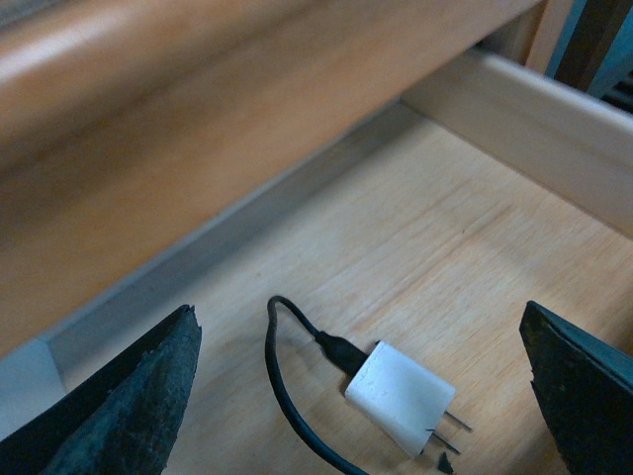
Where in the image can you see a charger? If it isn't there, say "n/a".
Answer:
[401, 396]
Compare the depth of the open drawer @ [465, 228] and the point at [406, 146]; which is closer to the camera? If it isn't there, say "n/a".
Answer:
The open drawer @ [465, 228].
